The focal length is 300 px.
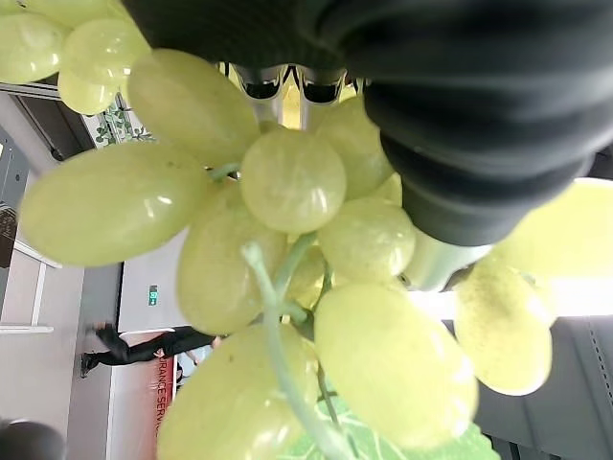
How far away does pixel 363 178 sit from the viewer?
0.087m

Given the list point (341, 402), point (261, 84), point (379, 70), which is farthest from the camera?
point (261, 84)

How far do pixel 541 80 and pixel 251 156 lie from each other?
5.9cm

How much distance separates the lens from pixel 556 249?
0.096m

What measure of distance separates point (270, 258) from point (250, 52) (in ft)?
0.176

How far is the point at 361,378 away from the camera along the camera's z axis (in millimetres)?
78

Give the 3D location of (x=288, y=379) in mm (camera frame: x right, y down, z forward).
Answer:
(-6, 34, 76)

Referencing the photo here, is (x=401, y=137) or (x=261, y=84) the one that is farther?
(x=261, y=84)

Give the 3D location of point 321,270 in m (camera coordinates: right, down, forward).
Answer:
(0.003, 0.007, 0.095)

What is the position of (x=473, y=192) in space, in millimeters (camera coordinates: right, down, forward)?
(35, -12, 66)

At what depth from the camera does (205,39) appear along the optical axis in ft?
0.231

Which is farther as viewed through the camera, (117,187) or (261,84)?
(261,84)

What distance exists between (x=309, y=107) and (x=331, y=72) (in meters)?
0.021

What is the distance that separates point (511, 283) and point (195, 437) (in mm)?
104

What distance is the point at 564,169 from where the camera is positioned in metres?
0.064

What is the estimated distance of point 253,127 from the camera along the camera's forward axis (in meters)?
0.086

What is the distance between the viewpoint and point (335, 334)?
0.275 ft

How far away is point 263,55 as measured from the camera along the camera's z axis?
0.258 feet

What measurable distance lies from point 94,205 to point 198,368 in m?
0.051

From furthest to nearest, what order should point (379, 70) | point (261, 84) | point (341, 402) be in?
point (261, 84) > point (341, 402) > point (379, 70)

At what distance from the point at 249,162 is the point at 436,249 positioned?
5.6 centimetres

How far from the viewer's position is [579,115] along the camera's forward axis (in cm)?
5.5
